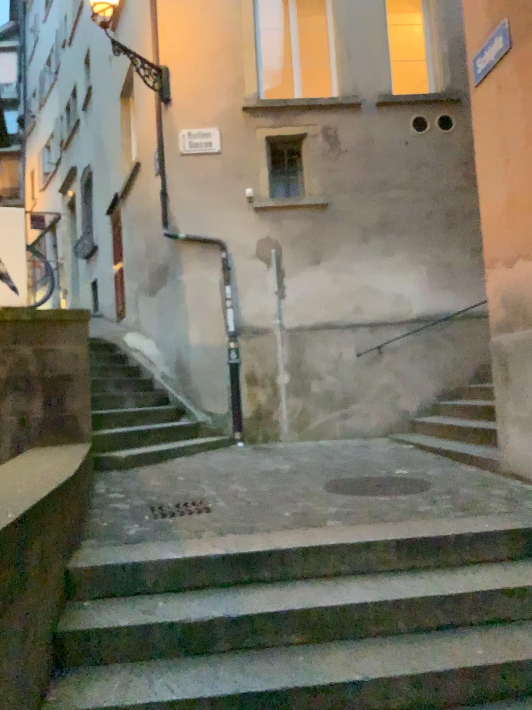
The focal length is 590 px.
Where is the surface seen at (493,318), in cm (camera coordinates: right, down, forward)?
(165, -20, 428)

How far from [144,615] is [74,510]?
2.04 ft

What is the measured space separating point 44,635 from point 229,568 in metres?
0.87

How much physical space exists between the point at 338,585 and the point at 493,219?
2.78 meters

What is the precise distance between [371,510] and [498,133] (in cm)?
264

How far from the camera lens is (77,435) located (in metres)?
4.83

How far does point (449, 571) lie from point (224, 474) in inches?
94.4

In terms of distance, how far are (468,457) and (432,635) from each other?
8.27 ft

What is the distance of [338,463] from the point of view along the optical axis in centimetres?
495

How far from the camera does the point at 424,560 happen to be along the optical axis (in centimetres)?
276

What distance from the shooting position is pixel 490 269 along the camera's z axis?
4234 millimetres

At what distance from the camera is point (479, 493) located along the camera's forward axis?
3.54 m

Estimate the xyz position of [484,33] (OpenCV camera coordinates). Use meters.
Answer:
(1.52, -2.17, 4.11)

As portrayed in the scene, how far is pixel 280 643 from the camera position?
7.77 feet

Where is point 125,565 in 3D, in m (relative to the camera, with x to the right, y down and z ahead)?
(-0.64, 0.99, 2.70)

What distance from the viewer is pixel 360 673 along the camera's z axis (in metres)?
2.15

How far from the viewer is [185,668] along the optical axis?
223cm

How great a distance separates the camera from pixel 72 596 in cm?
250
